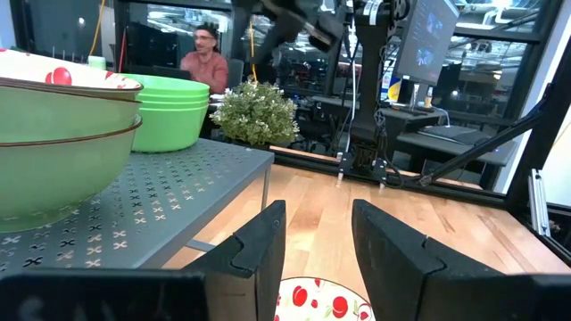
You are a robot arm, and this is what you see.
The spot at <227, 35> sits 3.267 metres from the camera.
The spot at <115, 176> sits 0.172 metres from the camera.
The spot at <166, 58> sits 3.411 metres from the camera.
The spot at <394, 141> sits 1.043 metres from the camera.
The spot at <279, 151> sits 0.813 metres from the camera.
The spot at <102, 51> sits 3.410 metres from the camera.
